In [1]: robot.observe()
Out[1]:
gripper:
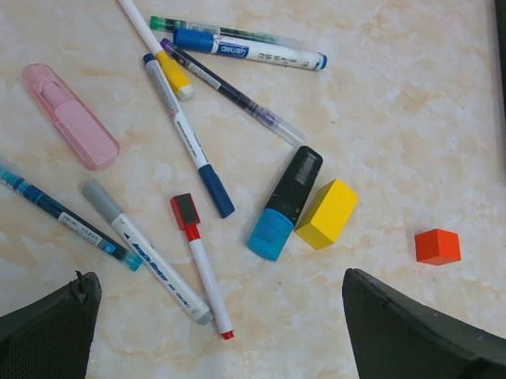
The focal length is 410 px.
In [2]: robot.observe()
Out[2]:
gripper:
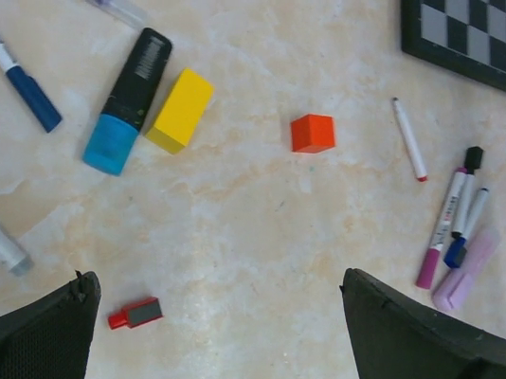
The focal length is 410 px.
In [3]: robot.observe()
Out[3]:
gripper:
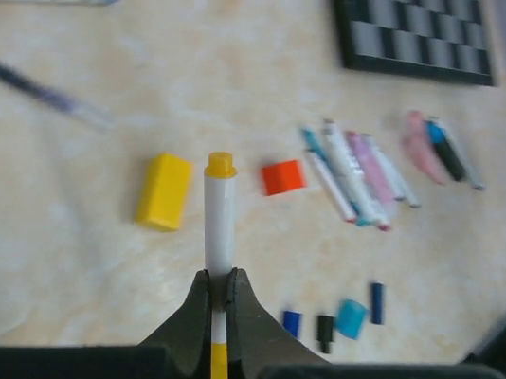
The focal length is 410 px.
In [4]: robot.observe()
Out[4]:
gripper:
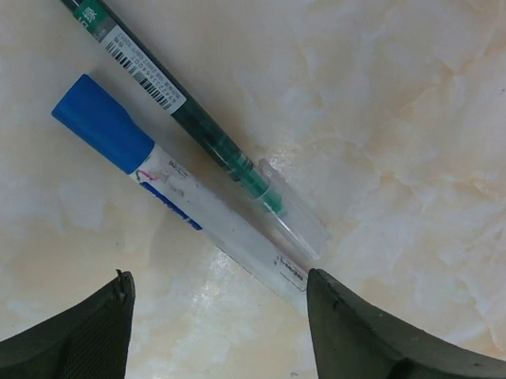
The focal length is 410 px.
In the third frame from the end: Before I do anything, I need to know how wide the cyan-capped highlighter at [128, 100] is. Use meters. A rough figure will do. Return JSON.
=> {"value_m": 0.03}
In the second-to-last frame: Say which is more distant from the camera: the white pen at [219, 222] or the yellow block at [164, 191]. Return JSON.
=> {"value": "yellow block"}
